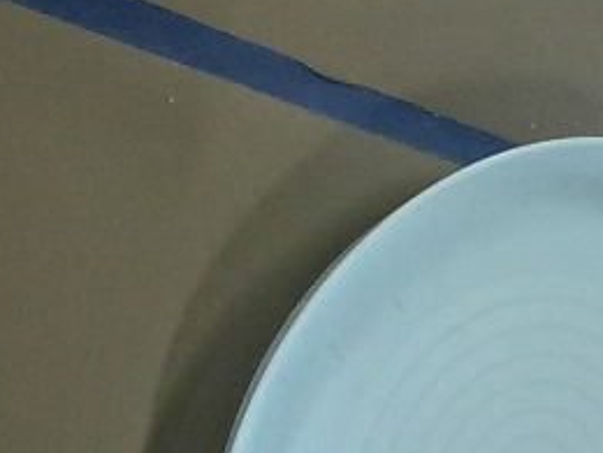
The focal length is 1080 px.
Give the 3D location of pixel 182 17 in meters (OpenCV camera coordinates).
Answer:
(-0.025, -0.044, 0.224)

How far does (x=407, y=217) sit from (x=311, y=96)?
0.034 metres

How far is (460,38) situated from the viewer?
253 millimetres

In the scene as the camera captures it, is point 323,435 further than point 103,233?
Yes

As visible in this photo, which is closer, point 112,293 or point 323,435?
point 112,293

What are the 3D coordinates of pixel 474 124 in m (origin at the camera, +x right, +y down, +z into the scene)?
(0.042, -0.025, 0.258)

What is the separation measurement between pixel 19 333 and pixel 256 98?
6.8 centimetres

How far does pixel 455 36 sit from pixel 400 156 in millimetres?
32

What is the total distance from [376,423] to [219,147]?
75mm

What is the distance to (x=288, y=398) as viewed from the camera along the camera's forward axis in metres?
0.239

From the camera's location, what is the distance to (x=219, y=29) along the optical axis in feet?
0.749

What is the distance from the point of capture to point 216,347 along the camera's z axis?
0.238m

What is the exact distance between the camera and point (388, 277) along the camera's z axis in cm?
24.3

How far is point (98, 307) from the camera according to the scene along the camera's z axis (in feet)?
0.742

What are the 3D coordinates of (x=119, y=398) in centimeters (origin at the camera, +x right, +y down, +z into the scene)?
(-3.8, 3.5, 23.1)

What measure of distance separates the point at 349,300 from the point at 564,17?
0.301 feet

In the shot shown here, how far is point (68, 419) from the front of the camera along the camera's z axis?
227 millimetres

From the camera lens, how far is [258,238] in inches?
9.39

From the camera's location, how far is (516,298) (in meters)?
0.264

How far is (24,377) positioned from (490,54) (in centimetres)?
12.9
